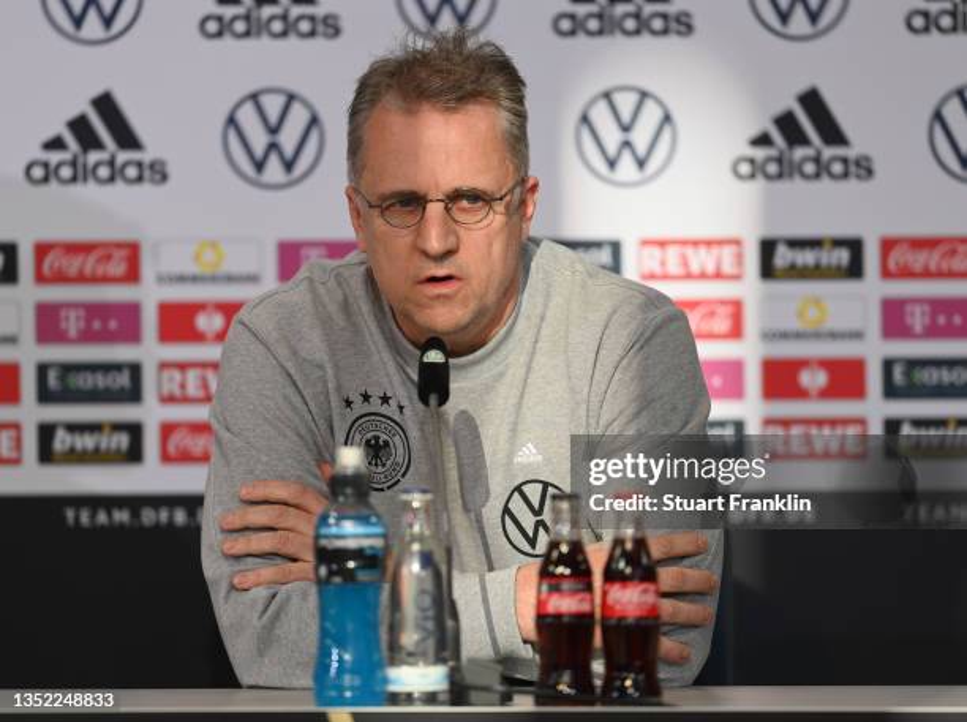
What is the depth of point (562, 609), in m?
4.22
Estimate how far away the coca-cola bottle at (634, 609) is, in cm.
419.6
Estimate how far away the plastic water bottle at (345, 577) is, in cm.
422.2
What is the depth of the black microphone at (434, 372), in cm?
441.6
